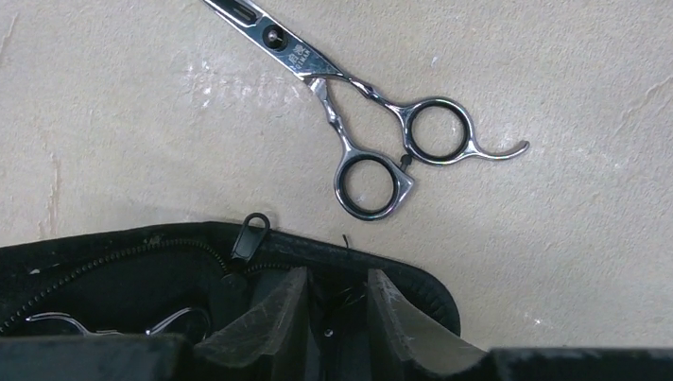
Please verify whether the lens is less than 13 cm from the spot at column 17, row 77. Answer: no
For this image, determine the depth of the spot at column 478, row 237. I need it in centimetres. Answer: 16 cm
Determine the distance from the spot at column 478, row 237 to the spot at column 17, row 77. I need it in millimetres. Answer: 200 mm
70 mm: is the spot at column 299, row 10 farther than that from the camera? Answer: yes
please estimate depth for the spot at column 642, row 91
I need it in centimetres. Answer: 14 cm
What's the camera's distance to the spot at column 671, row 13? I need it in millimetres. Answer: 136 mm
